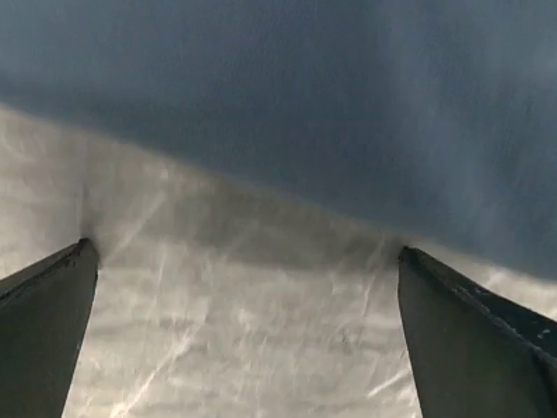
**Checking: how far is point (258, 95) from my camera right now in cm?**
Approximately 13 cm.

**How far is point (62, 84) from where the picture was taken in cm?**
Approximately 12 cm.

**Please tell me the depth of point (45, 283) as seen from the camera. (Unit: cm)**
Approximately 12 cm.

